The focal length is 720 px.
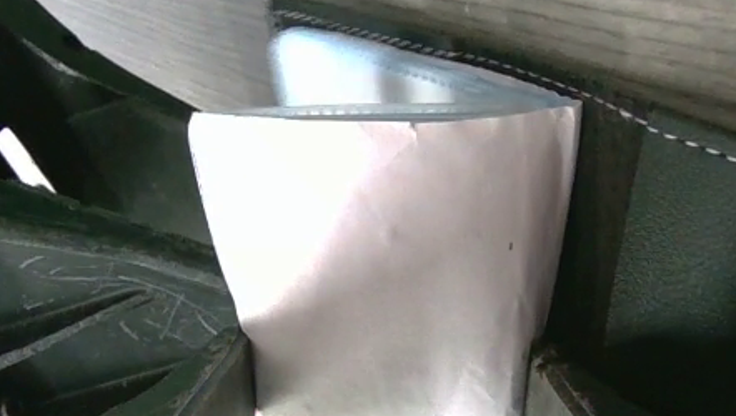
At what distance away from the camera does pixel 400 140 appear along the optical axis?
0.358 feet

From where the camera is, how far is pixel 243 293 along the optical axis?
5.09 inches

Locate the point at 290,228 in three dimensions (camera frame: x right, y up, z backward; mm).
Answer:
(-12, -4, -119)

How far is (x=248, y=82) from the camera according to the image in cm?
22.3

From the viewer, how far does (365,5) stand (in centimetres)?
15.6

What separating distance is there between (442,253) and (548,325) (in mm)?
40

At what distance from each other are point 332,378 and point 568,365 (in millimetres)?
42

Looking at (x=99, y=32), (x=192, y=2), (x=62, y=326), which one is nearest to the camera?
(x=62, y=326)

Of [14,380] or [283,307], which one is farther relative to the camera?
[14,380]

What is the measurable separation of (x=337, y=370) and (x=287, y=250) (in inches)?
0.99

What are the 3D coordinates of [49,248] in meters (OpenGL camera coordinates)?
(-0.063, -0.008, -0.147)

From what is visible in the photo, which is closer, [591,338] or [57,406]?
[591,338]

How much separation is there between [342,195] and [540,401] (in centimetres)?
5.0

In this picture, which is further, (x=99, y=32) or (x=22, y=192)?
(x=99, y=32)

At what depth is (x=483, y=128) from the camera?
108mm

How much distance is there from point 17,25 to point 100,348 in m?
0.083

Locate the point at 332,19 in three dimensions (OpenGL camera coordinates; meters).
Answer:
(-0.008, 0.042, -0.167)

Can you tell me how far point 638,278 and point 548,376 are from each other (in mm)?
23

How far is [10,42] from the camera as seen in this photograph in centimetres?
18.3

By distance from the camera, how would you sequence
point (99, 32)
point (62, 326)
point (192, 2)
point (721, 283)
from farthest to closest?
point (99, 32), point (192, 2), point (62, 326), point (721, 283)

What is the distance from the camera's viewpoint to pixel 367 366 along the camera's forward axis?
128 mm

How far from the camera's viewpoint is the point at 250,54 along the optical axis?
0.703 feet

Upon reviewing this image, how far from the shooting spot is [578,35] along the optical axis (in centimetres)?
11.1
